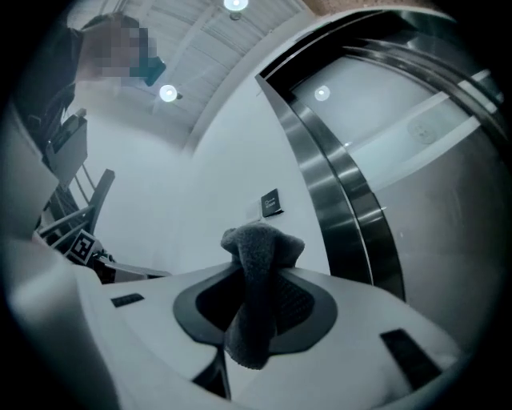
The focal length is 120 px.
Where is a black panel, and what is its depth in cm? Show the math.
Location: (272, 202)
Edge pixels: (267, 193), (273, 215)
Size in pixels = sqrt((273 - 267)^2 + (215 - 193)^2) = 23 px
Actual size ≈ 8.3 cm
Depth = focal length * actual size / size in pixels = 120 * 8.3 / 23 = 43.3 cm
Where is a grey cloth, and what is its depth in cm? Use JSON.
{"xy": [254, 280], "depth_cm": 8.6}
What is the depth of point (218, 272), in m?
0.08
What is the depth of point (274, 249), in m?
0.09
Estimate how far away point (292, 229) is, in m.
0.33
